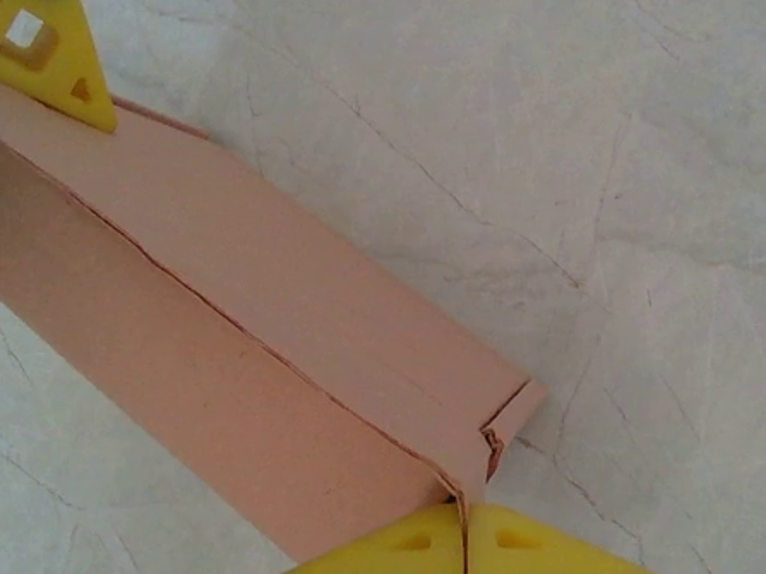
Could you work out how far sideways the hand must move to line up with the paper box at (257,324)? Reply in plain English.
With respect to the gripper tips, the lateral displacement of the paper box at (257,324) is 3 cm to the left.
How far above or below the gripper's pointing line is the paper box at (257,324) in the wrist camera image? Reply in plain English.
The vertical component of the paper box at (257,324)'s offset from the gripper axis, in the wrist image, is 2 cm up.
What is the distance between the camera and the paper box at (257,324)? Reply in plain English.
From the lens, the paper box at (257,324) is about 10 cm away.
